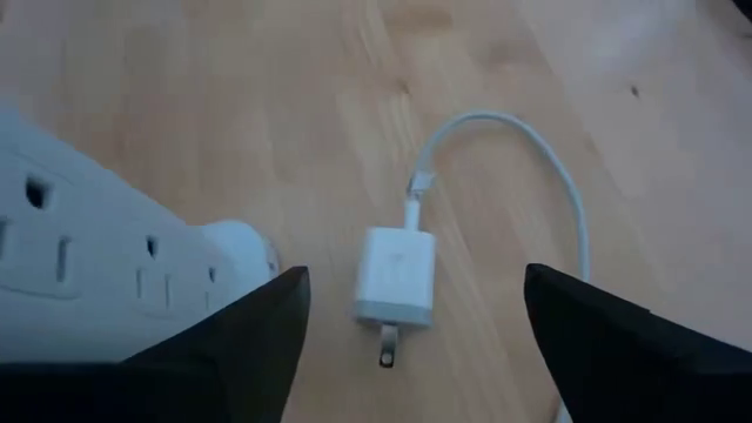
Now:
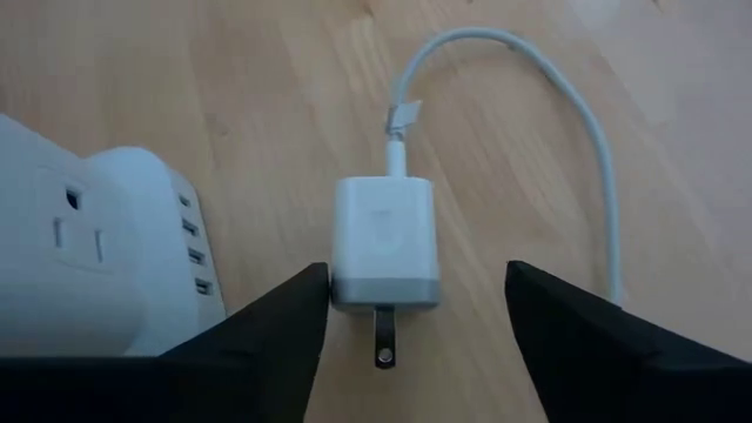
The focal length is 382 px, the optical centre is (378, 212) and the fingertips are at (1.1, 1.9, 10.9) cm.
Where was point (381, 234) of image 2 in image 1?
[393, 271]
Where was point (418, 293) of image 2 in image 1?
[416, 316]
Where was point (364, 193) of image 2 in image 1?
[385, 240]
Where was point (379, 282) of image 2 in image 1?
[388, 305]
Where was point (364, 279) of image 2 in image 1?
[377, 301]
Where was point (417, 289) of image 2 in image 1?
[416, 313]
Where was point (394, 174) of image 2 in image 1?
[408, 227]
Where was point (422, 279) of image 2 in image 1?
[420, 306]
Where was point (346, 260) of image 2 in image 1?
[365, 287]
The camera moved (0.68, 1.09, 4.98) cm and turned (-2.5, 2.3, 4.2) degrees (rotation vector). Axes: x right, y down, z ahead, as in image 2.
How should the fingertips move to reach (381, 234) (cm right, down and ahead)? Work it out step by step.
Same point in image 1: (393, 271)
Lens distortion: small
Without the rotation = (393, 271) rotated by (2.5, -2.3, -4.2) degrees = (381, 253)
Disparity in y = 253 - 234 = 19 px
Pixels from centre = 253 - 212 = 41 px
Depth = (focal length * move down - pixels from centre * move ahead) / disparity = (382 * 1.09 - 41 * 4.98) / 19 = (416.38 - 204.18) / 19 = 212.2 / 19 = 11.2 cm
Right of the camera = (x - centre x) * depth / focal length = (381 - 378) * 11.2 / 382 = 0.1 cm
Down from the camera = (y - centre y) * depth / focal length = (234 - 212) * 11.2 / 382 = 0.6 cm
Offset = (right, down, depth) - fingertips = (0.1, 0.6, 11.2) - (1.1, 1.9, 10.9) = (-1.0, -1.3, 0.3) cm
Between the fingers? maybe
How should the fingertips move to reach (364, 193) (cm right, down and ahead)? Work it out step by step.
Same point in image 1: (385, 240)
Lens distortion: small
Without the rotation = (385, 240) rotated by (2.5, -2.3, -4.2) degrees = (371, 223)
Disparity in y = 223 - 193 = 30 px
Pixels from centre = 223 - 212 = 11 px
Depth = (focal length * move down - pixels from centre * move ahead) / disparity = (382 * 1.09 - 11 * 4.98) / 30 = (416.38 - 54.78) / 30 = 361.6 / 30 = 12.1 cm
Right of the camera = (x - centre x) * depth / focal length = (364 - 378) * 12.1 / 382 = -0.4 cm
Down from the camera = (y - centre y) * depth / focal length = (193 - 212) * 12.1 / 382 = -0.6 cm
Offset = (right, down, depth) - fingertips = (-0.4, -0.6, 12.1) - (1.1, 1.9, 10.9) = (-1.5, -2.5, 1.2) cm
Between the fingers? no
